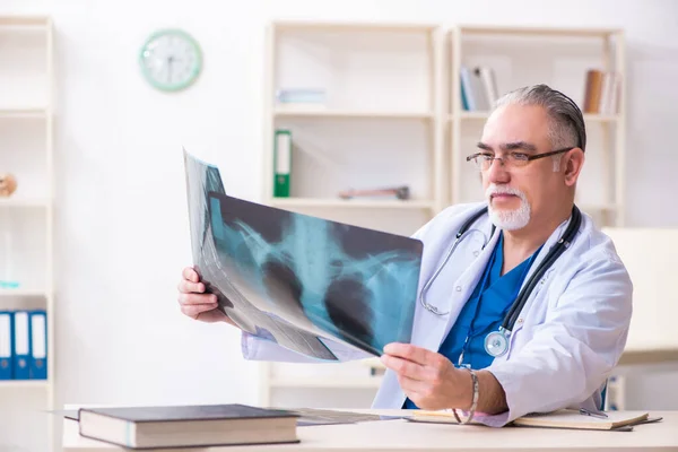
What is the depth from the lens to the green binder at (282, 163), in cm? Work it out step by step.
Opposite edges: (283, 129), (282, 198)
Real span across the line of sight ≈ 30.1 cm
Apparent span = √((283 − 282)² + (198 − 129)²) = 69 px
Focal length ≈ 1000 px
Distance from the camera = focal length × real span ÷ apparent span = 1000 × 30.1 ÷ 69 = 436.2 cm
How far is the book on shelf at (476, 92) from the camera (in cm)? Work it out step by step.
Opposite edges: (478, 66), (478, 112)
Real span across the line of sight ≈ 20.3 cm
Apparent span = 112 − 66 = 46 px
Distance from the camera = focal length × real span ÷ apparent span = 1000 × 20.3 ÷ 46 = 441.3 cm
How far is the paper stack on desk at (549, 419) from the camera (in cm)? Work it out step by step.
Opposite edges: (410, 415), (652, 422)
Real span across the line of sight ≈ 34.0 cm
Apparent span = √((652 − 410)² + (422 − 415)²) = 242 px
Distance from the camera = focal length × real span ÷ apparent span = 1000 × 34.0 ÷ 242 = 140.5 cm
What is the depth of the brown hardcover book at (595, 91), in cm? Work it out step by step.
Opposite edges: (596, 69), (590, 114)
Real span across the line of sight ≈ 20.1 cm
Apparent span = √((596 − 590)² + (114 − 69)²) = 45 px
Distance from the camera = focal length × real span ÷ apparent span = 1000 × 20.1 ÷ 45 = 446.7 cm
